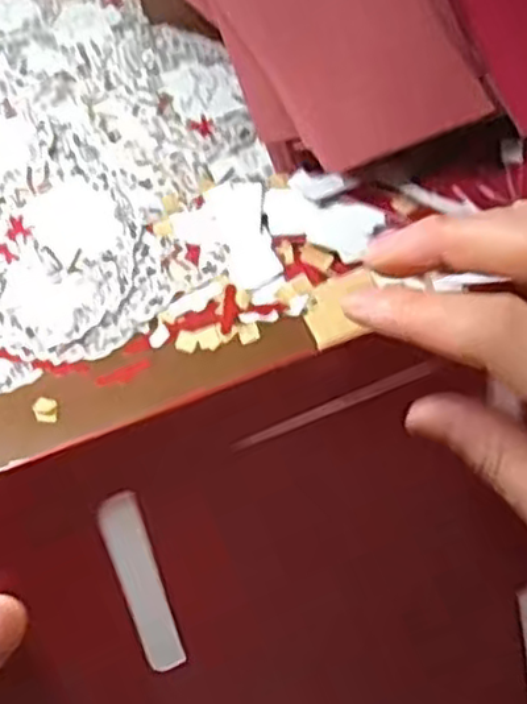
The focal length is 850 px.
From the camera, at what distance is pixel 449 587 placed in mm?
294

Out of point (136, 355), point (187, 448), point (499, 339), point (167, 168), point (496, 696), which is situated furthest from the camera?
point (167, 168)

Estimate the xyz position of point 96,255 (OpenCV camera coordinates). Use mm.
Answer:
(-84, -48, 433)

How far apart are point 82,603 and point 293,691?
0.281 feet

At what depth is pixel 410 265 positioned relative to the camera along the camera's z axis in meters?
0.222

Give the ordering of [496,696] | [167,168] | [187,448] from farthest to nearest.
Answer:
1. [167,168]
2. [496,696]
3. [187,448]

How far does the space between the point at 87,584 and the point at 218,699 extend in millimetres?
59

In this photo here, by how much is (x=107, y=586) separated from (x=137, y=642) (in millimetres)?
20

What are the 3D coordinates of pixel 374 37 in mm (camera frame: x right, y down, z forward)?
(56, -158, 458)

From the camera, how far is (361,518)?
0.907 feet

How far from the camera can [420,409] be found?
0.769 ft

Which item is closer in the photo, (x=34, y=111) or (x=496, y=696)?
(x=496, y=696)

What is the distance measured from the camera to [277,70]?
0.447 meters

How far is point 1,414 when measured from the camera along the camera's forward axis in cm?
40.4

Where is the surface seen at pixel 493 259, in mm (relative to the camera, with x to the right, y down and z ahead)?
(55, -22, 212)

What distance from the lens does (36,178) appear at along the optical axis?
44.8 centimetres

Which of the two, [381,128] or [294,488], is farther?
[381,128]

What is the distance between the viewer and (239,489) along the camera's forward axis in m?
0.258

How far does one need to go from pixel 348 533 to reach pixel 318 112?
238mm

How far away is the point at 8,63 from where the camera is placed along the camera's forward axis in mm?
498

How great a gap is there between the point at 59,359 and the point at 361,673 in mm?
219

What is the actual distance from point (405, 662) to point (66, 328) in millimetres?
228
